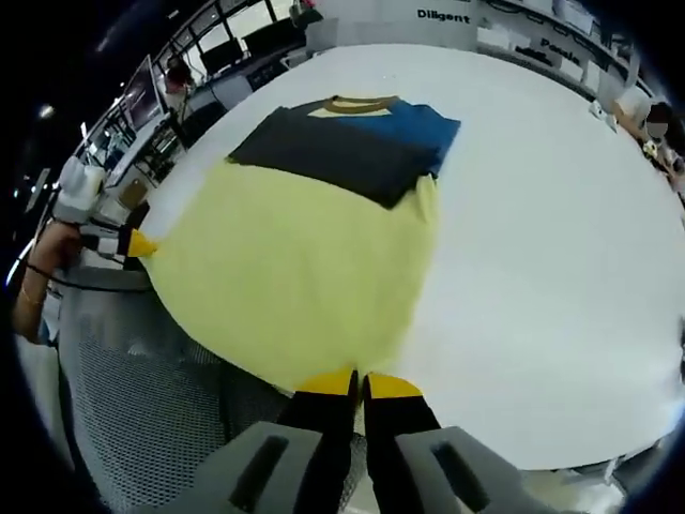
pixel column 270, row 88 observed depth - 0.50 m
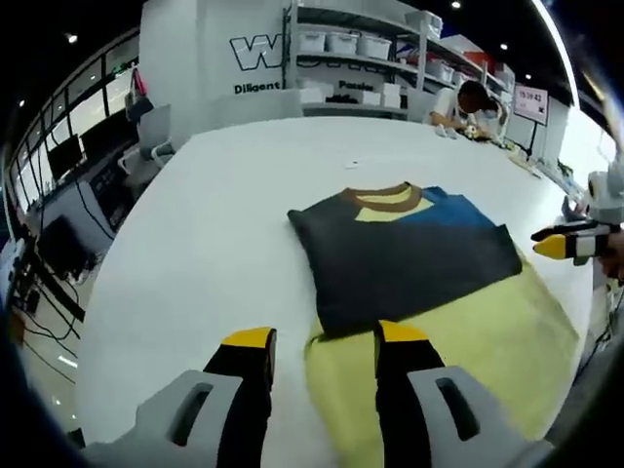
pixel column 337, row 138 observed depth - 0.56 m
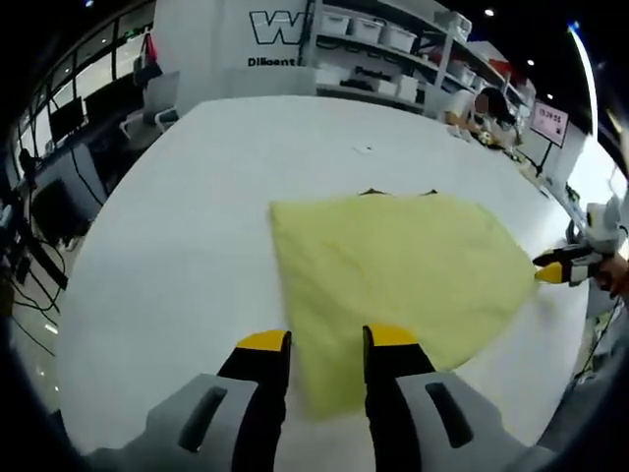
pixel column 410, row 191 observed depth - 0.29 m
